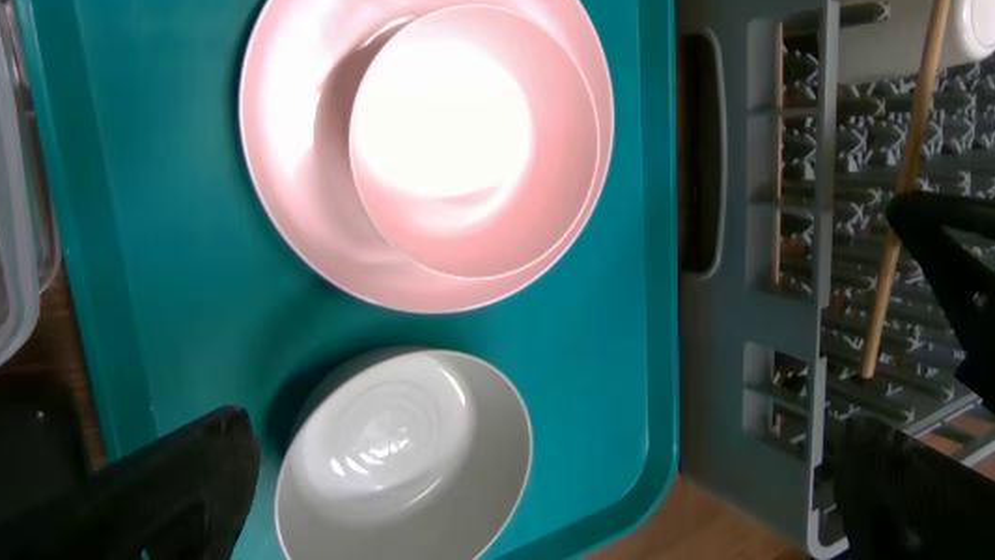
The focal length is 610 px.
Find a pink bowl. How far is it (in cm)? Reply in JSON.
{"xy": [475, 148], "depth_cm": 31.1}
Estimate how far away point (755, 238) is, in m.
0.36
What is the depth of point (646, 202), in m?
0.38
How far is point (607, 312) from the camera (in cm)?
37.7
